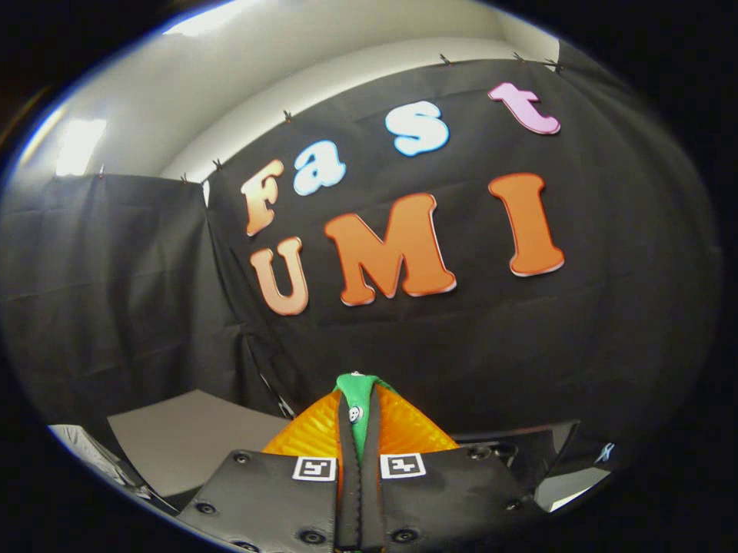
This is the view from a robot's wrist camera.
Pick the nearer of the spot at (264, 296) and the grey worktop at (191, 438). the grey worktop at (191, 438)
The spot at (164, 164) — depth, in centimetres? 196 cm
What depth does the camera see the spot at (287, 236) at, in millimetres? 951 mm
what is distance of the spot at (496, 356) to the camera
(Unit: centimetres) 62 cm
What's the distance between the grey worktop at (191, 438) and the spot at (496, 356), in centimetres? 76 cm
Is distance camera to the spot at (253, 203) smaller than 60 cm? no
